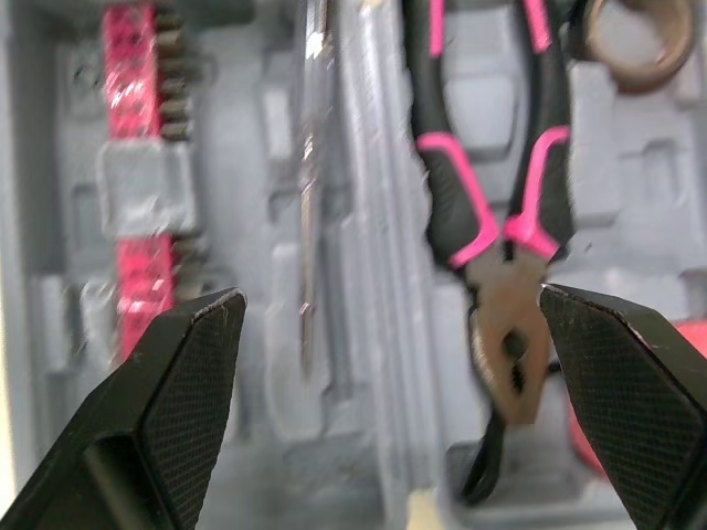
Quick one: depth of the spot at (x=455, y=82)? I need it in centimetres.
Approximately 15cm
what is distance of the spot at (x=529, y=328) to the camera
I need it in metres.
Approximately 0.14m
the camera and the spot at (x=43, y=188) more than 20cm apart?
No
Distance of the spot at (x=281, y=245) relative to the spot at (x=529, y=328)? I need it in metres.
Approximately 0.09m
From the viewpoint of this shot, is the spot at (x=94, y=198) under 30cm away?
Yes
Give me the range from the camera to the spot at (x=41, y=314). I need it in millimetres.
Approximately 138mm
